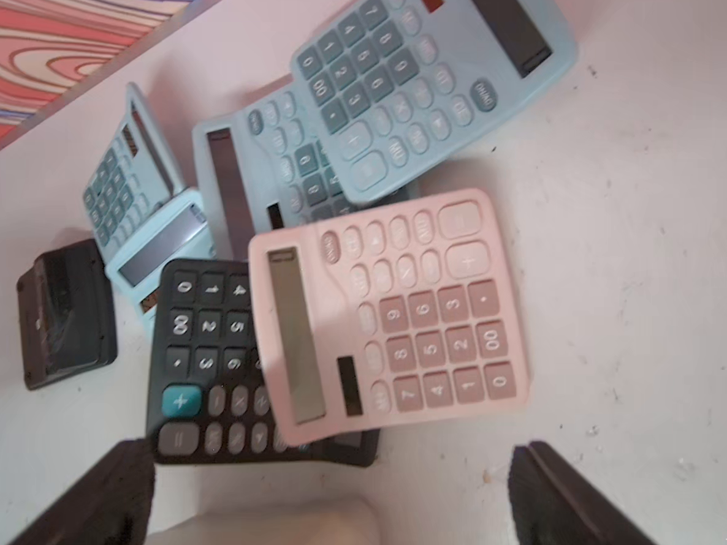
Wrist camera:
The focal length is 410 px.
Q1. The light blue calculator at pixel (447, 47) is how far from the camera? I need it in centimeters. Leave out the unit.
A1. 25

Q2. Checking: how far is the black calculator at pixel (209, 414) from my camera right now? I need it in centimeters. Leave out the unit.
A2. 26

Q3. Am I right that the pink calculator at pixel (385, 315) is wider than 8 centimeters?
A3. yes

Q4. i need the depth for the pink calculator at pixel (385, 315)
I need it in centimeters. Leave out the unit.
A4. 24

